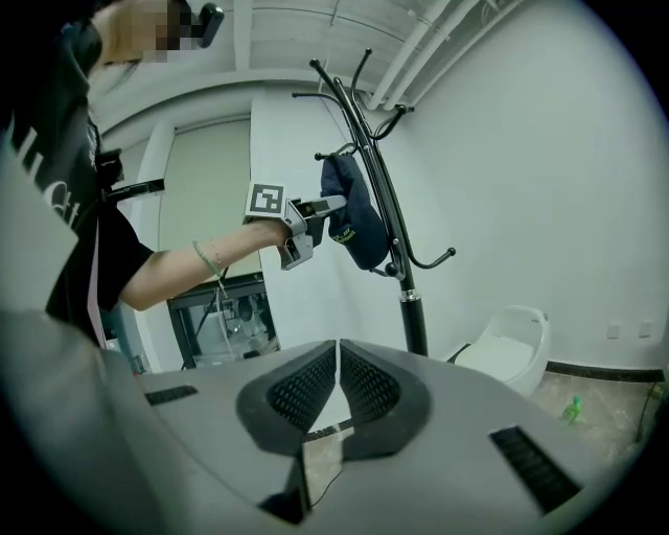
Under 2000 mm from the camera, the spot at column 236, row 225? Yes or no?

Yes

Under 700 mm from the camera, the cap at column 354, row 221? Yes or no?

Yes

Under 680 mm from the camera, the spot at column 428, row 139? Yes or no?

No

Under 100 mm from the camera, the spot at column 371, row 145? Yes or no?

No

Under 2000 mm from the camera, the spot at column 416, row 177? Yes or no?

Yes

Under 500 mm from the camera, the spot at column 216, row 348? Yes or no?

No

